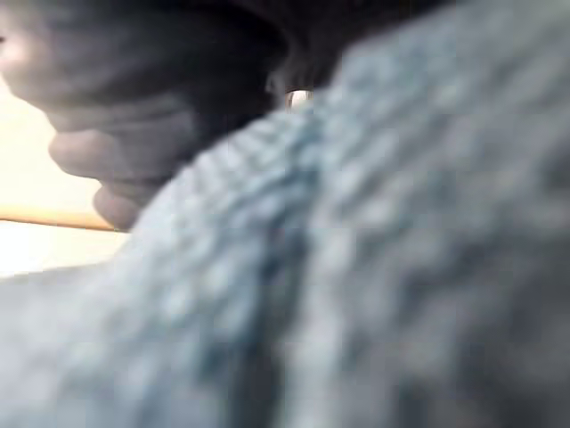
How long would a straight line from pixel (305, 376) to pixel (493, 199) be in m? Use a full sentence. The Euclidean distance from pixel (305, 376) to pixel (493, 199) measures 0.034m.
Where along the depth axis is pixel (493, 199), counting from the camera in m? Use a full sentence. The scene depth at pixel (493, 199) is 0.036m.
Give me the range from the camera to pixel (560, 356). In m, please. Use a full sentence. Pixel (560, 356) is at a depth of 0.024m.
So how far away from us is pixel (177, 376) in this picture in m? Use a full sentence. The depth of pixel (177, 376) is 0.036m.
